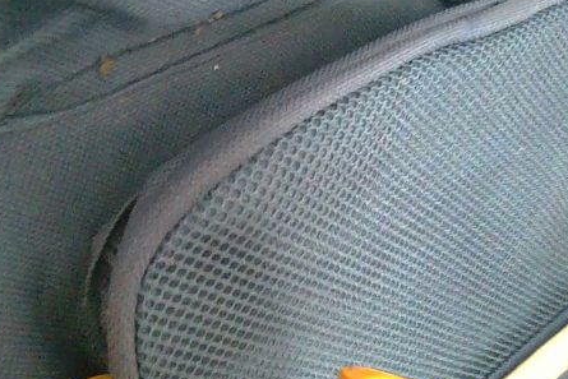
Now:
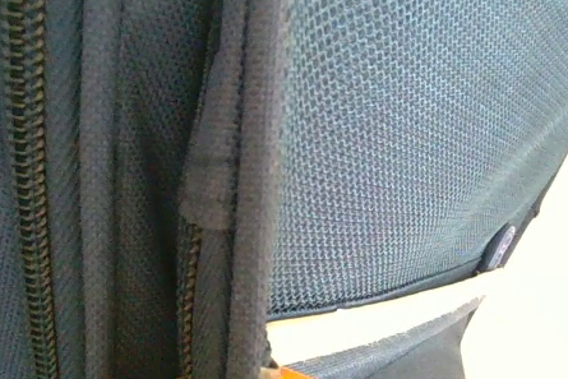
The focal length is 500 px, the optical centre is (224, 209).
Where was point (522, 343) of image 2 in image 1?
out of view
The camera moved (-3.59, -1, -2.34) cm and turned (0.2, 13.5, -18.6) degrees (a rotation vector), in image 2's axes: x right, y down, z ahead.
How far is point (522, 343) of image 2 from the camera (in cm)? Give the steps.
Match in image 1: out of view, so can't triangulate
Depth by eye ≈ 71.5 cm
